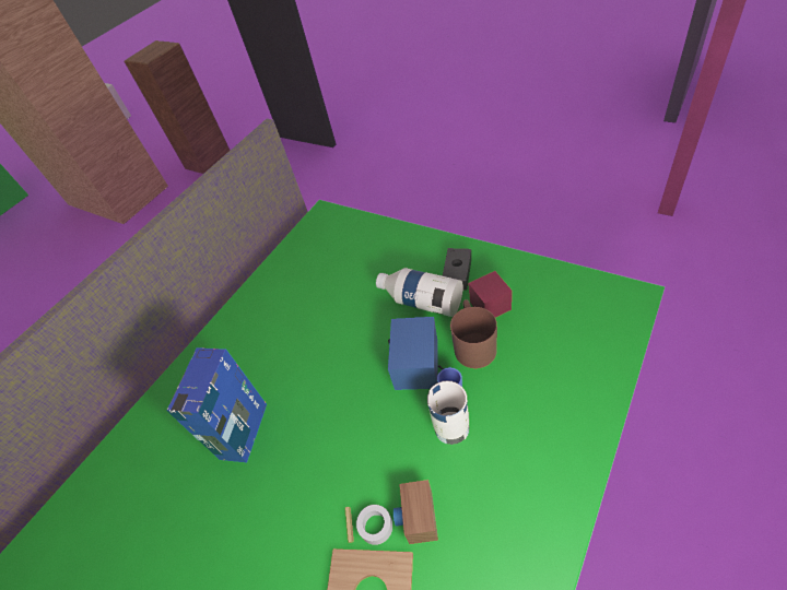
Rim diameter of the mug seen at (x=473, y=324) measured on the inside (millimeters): 74 millimetres
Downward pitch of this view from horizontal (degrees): 49°
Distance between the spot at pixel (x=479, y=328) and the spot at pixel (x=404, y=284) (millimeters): 158 millimetres
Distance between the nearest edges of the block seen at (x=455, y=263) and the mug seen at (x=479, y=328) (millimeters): 69 millimetres
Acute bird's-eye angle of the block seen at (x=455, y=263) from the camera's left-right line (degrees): 78°
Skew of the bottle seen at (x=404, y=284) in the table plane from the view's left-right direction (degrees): 25°
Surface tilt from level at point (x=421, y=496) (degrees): 0°
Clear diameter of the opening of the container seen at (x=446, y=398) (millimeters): 55 millimetres
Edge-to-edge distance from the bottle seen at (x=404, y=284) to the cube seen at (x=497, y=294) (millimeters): 16 millimetres
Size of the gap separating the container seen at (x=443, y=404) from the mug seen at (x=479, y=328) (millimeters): 86 millimetres
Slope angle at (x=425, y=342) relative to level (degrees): 0°
